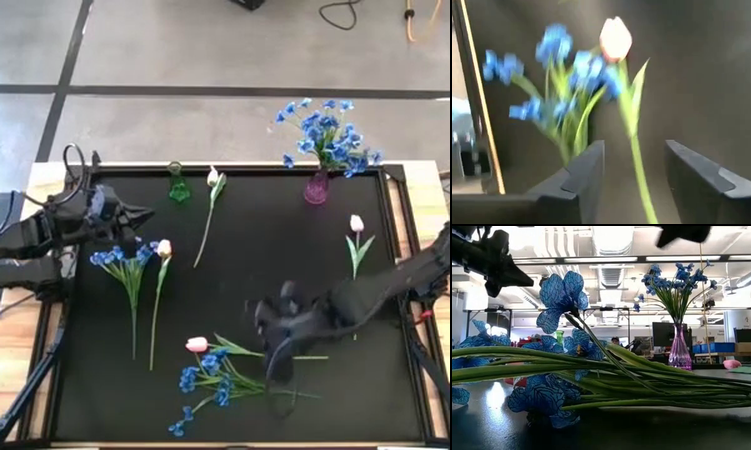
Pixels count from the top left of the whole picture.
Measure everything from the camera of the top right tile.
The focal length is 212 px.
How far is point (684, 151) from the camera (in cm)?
8.9
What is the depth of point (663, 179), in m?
0.260
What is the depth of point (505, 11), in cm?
32.1
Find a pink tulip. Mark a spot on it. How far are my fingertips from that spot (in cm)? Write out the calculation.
Where the fingertips would meet: at (639, 150), depth ≈ 10.9 cm
Pink tulip: at (615, 37), depth ≈ 28.0 cm
Forward = object depth − fingertip depth = 28.0 − 10.9 = 17.1 cm
Right of the fingertips ≈ -1.5 cm
Down from the fingertips ≈ -12.1 cm
Straight-line distance = √(forward² + right² + down²) = √(17.1² + (-1.5)² + (-12.1)²) = 21.0 cm
